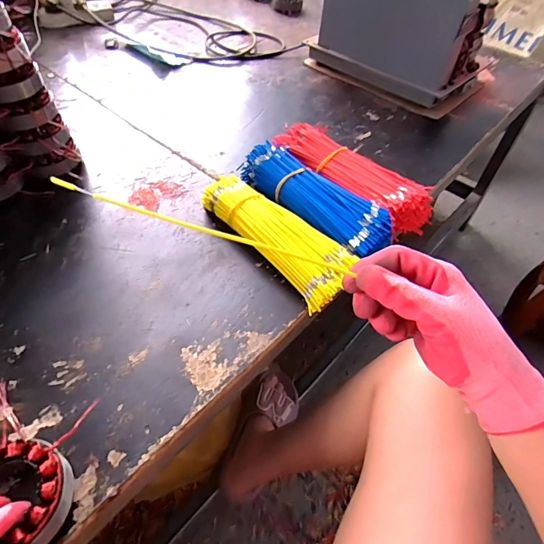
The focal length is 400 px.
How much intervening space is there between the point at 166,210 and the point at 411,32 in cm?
56.2

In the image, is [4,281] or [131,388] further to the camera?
[4,281]

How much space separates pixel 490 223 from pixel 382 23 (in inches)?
35.18

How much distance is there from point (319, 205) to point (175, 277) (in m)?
0.21

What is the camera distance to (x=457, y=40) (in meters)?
0.72

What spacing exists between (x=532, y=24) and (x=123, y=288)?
1.79 meters

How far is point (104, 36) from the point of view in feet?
3.04

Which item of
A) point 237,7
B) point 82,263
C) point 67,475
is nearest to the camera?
point 67,475

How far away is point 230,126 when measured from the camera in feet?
2.42

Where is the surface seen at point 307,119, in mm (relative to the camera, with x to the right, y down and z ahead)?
(69, -295, 776)

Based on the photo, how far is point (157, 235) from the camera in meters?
0.55

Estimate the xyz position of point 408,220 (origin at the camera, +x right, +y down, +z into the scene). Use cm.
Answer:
(19.8, -7.5, 58.0)

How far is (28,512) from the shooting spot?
302mm

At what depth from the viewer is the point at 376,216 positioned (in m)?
0.53

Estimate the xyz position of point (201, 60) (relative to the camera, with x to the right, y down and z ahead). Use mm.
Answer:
(-159, -479, 908)

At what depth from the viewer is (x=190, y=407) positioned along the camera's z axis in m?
0.40

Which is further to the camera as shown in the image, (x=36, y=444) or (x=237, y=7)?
(x=237, y=7)

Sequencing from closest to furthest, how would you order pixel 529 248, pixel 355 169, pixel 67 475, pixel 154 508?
pixel 67 475
pixel 355 169
pixel 154 508
pixel 529 248

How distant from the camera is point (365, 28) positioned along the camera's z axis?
31.38 inches

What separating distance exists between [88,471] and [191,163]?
1.513 feet

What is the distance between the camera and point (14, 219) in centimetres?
56.6

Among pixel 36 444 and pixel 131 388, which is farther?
pixel 131 388

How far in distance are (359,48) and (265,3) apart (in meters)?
0.50
